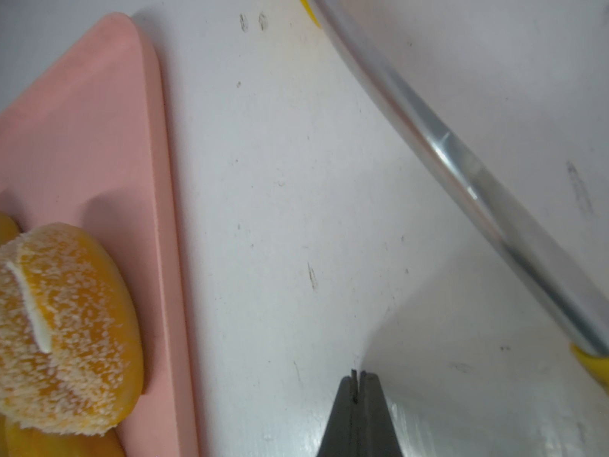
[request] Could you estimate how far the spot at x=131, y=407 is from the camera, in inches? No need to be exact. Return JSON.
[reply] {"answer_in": 5}
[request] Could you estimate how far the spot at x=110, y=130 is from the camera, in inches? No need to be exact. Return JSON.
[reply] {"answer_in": 7}
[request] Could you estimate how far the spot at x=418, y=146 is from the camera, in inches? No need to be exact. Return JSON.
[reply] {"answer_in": 3}
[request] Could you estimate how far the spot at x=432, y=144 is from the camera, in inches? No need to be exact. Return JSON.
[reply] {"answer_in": 3}
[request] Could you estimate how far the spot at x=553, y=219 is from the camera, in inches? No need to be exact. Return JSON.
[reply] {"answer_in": 3}
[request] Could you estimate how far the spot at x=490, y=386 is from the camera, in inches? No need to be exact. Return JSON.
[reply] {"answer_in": 3}
